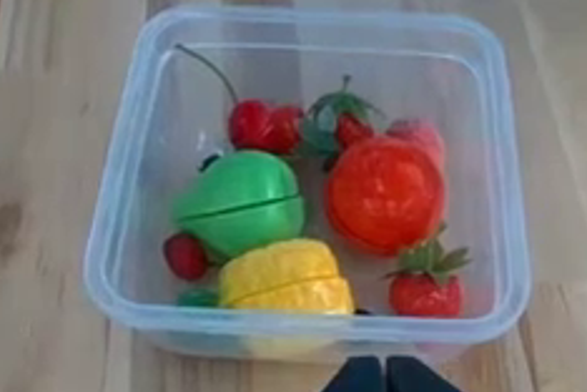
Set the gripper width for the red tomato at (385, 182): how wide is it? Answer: Around 5.3 cm.
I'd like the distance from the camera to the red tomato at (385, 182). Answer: Around 36.4 cm.
